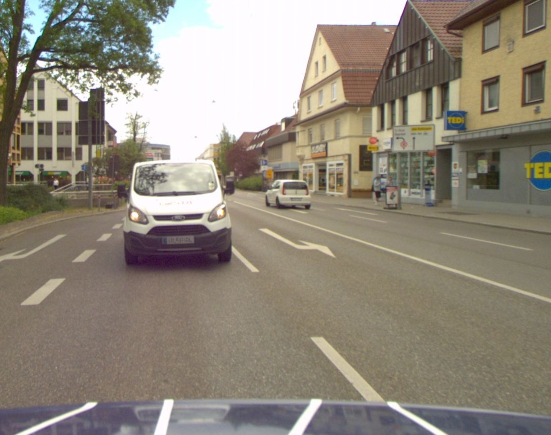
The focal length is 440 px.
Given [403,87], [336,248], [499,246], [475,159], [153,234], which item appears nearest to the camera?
[153,234]

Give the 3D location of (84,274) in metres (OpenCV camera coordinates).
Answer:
(-3.50, 1.06, 7.41)

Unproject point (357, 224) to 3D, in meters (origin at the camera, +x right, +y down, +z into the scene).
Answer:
(2.43, 0.19, 15.74)

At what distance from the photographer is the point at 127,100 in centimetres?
1924

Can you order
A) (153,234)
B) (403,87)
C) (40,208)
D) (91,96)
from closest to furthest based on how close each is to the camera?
(153,234), (40,208), (91,96), (403,87)

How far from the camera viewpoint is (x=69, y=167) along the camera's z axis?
53170 millimetres

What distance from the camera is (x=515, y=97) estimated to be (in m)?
20.0

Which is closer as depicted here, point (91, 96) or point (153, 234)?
point (153, 234)

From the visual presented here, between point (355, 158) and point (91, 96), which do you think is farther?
point (355, 158)

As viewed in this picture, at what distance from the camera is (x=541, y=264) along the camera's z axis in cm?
939

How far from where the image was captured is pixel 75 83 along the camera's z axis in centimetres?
2068

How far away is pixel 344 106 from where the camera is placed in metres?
34.5

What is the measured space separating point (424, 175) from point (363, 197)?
9.67 meters

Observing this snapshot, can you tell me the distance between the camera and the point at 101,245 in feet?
35.2

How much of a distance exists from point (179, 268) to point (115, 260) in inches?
70.8

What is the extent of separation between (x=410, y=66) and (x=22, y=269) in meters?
24.7

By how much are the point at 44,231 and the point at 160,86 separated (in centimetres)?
794

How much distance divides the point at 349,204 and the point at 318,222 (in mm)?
12280

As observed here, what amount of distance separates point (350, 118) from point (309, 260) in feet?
91.5

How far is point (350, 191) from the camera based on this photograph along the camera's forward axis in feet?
117

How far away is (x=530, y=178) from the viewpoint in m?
19.5

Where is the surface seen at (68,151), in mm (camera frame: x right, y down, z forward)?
(-27771, -8719, 52934)

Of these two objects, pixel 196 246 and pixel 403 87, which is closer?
pixel 196 246
